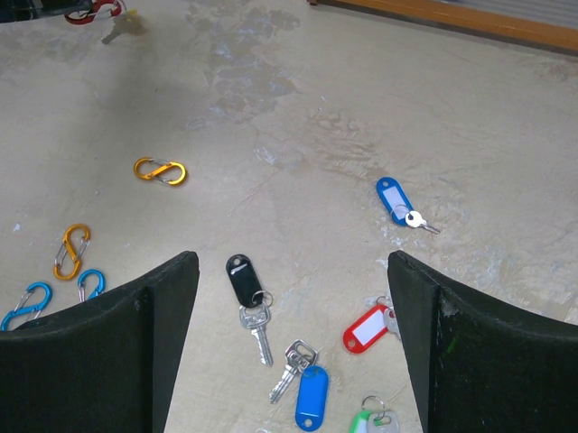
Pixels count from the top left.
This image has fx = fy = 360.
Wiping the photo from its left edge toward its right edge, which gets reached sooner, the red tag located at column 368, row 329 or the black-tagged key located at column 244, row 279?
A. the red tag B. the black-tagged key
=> B.
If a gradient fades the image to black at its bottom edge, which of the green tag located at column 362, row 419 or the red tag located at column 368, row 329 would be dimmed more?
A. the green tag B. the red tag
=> A.
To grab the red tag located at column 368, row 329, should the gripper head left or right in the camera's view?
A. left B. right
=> B.
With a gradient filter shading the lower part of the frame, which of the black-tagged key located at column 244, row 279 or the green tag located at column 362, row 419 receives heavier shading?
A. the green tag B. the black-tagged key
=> A.
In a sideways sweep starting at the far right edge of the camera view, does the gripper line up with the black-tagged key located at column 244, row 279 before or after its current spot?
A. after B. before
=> A.
